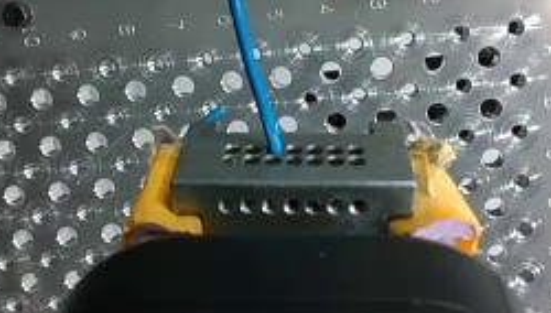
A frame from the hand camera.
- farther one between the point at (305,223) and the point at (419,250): the point at (305,223)
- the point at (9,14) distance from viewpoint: 27 cm
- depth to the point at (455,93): 27 cm
